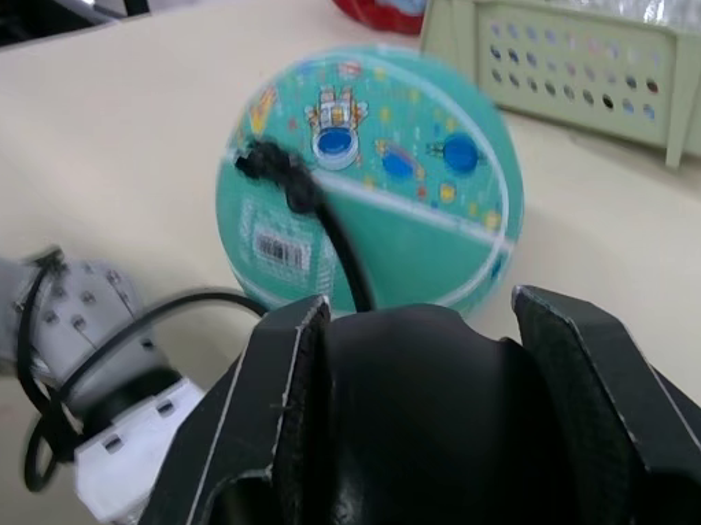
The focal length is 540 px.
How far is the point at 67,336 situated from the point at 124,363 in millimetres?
28

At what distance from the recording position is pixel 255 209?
25.6 centimetres

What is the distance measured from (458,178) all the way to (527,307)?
16.6 cm

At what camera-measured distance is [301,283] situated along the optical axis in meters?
0.26

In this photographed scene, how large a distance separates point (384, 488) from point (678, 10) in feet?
1.75

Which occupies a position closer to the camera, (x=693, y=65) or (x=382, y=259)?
(x=382, y=259)

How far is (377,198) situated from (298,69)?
91 mm

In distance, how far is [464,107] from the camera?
10.06 inches

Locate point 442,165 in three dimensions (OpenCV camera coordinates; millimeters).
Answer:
(42, -44, 242)

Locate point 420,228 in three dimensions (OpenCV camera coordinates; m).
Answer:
(0.031, -0.015, 0.239)

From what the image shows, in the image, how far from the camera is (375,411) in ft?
0.23

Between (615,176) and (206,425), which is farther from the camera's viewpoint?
(615,176)

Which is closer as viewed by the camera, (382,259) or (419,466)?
(419,466)

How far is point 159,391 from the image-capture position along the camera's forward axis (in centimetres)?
24.3

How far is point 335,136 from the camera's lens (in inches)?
9.53

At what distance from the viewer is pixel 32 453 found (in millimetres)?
223

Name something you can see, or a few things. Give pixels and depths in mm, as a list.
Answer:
- T-handle (417, 472): 65 mm

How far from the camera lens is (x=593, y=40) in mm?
456
